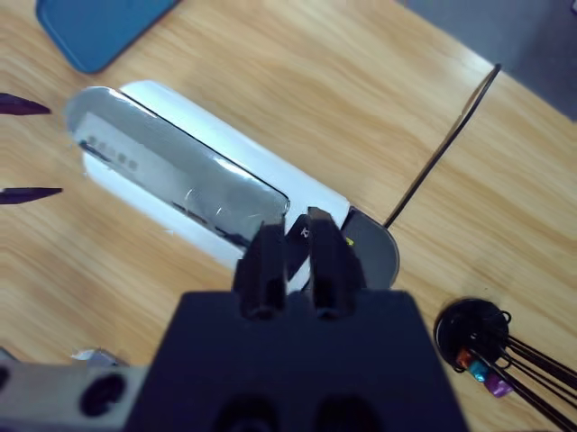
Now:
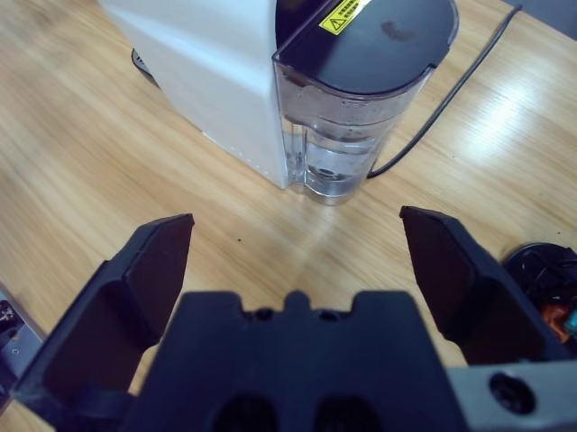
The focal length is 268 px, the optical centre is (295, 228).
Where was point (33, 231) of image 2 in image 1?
[115, 312]
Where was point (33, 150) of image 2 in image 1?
[89, 247]
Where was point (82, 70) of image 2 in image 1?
hidden
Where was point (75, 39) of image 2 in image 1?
hidden
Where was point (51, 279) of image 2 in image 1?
[140, 343]
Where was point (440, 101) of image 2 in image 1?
[410, 184]
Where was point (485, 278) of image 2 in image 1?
on the gripper
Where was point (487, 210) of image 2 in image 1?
[436, 275]
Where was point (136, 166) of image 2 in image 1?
[177, 256]
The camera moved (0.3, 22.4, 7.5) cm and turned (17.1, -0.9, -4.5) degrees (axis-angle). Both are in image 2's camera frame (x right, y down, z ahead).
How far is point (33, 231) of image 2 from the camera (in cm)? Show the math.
In image 1: (115, 312)
Lens distortion: too large to triangulate
Estimated depth ≈ 29.5 cm
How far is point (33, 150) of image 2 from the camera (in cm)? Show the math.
In image 1: (89, 247)
Lens distortion: too large to triangulate
Estimated depth ≈ 32.3 cm
